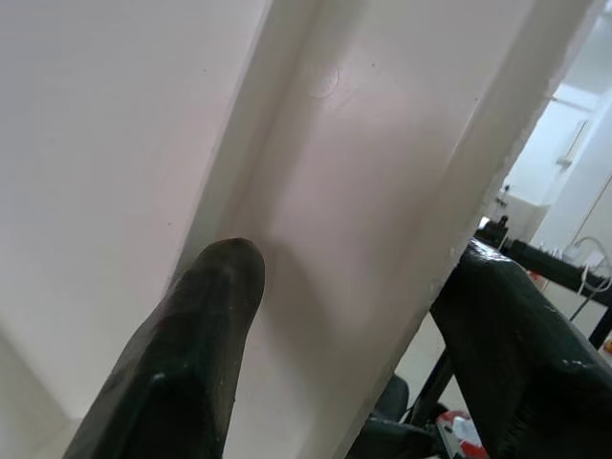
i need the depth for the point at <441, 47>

0.088 m, roughly.

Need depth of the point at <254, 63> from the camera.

It's 0.105 m away.

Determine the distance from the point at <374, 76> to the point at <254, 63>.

Around 0.033 m, point to point.

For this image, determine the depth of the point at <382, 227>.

0.097 m or so.

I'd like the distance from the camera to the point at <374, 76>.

That's 0.095 m.

